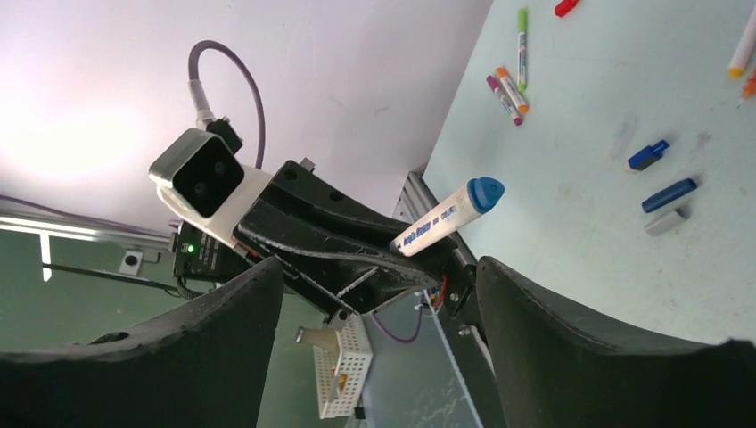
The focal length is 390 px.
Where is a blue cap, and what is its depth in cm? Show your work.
Position in the image: (484, 187)
Endpoints: (471, 179), (496, 203)
Size in pixels = √((496 - 471)² + (203 - 179)²) = 35 px
Real size ≈ 1.2 cm
Distance from the camera = focal length · real size / size in pixels = 390 · 1.2 / 35 = 13.4 cm
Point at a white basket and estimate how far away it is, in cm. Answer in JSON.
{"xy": [337, 399], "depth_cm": 92.5}
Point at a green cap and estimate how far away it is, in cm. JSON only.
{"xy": [523, 17], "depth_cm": 58.9}
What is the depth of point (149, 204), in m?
0.846
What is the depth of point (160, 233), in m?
0.883
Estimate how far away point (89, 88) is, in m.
0.712
